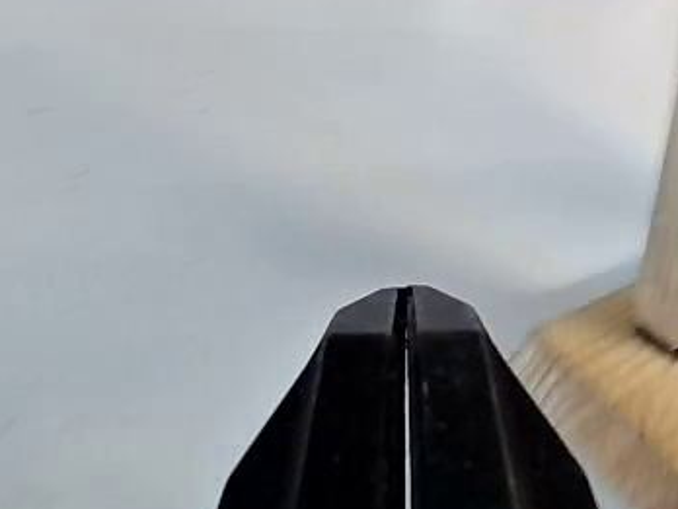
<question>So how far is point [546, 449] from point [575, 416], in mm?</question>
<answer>Approximately 112 millimetres</answer>
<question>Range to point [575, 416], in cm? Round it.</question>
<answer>Approximately 16 centimetres</answer>
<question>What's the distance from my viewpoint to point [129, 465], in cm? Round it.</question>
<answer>Approximately 14 centimetres</answer>
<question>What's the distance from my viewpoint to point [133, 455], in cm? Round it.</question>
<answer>Approximately 15 centimetres</answer>
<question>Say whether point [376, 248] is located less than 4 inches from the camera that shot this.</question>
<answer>Nope</answer>
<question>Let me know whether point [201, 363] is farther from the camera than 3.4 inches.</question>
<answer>Yep</answer>
